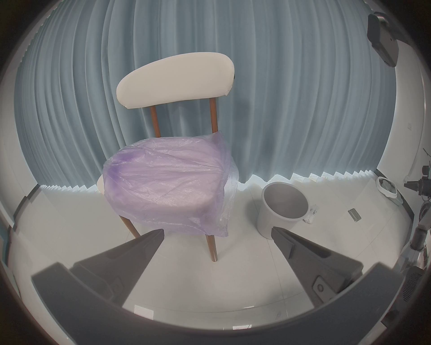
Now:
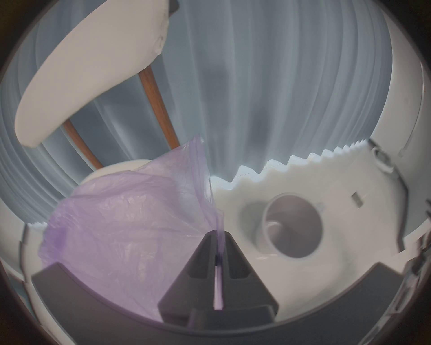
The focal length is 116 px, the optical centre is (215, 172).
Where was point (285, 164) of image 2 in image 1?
[289, 179]
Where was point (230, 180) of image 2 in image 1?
[243, 182]
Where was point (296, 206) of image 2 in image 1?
[289, 195]
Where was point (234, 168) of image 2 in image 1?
[247, 172]
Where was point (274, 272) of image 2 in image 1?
[270, 254]
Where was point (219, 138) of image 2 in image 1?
[240, 146]
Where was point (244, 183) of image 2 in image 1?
[253, 187]
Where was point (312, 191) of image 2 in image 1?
[309, 200]
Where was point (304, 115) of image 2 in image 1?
[301, 138]
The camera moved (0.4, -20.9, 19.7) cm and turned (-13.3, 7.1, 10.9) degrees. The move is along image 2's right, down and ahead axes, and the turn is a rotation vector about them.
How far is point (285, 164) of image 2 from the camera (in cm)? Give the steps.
Match in image 1: (289, 179)
Lens distortion: too large to triangulate
Depth by eye ≈ 70.5 cm
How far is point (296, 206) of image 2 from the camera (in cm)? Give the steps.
Match in image 1: (289, 195)
Lens distortion: too large to triangulate
Depth by eye ≈ 38.8 cm
